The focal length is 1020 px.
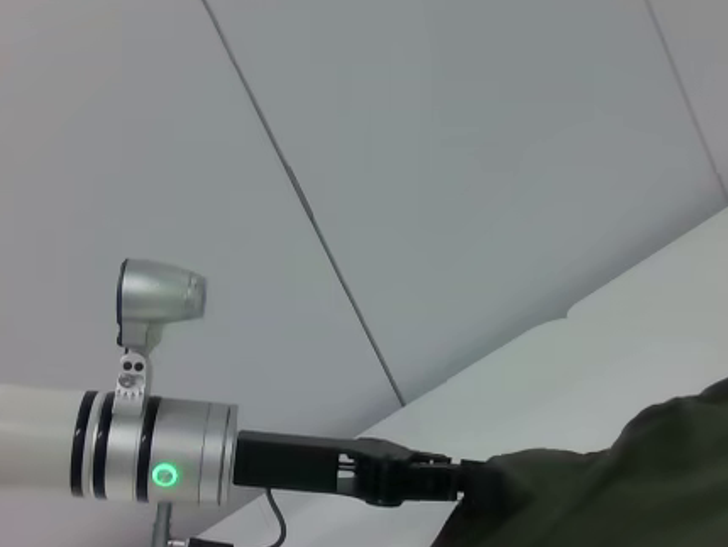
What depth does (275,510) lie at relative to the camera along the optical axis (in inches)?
31.18

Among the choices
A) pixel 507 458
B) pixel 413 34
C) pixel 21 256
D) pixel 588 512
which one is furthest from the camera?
pixel 413 34

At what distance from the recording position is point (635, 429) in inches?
23.91

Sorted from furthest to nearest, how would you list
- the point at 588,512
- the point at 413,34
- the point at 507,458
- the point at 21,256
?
1. the point at 413,34
2. the point at 21,256
3. the point at 507,458
4. the point at 588,512

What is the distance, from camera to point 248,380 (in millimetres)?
863

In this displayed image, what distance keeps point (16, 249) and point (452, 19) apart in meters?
0.417

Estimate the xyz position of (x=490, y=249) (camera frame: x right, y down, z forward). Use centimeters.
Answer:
(11.5, -2.2, 93.4)

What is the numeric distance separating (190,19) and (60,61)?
10.8cm

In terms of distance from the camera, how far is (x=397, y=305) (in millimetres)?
908

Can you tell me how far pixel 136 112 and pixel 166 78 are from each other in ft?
0.121

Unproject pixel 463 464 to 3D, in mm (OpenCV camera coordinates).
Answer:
(59, 115, 620)

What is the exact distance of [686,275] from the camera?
2.852ft

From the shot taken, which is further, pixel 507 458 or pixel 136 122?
pixel 136 122

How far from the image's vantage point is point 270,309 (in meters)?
0.866

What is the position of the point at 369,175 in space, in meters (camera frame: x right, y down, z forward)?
(0.005, -0.085, 0.888)

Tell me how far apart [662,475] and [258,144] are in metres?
0.440

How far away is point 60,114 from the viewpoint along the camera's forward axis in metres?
0.789

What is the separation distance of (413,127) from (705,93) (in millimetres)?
304

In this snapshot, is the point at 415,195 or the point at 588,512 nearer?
the point at 588,512

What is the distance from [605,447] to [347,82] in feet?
1.276

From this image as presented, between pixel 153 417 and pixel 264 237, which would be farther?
pixel 264 237

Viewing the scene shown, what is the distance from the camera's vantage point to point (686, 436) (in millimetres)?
579

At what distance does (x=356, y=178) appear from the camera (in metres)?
0.883
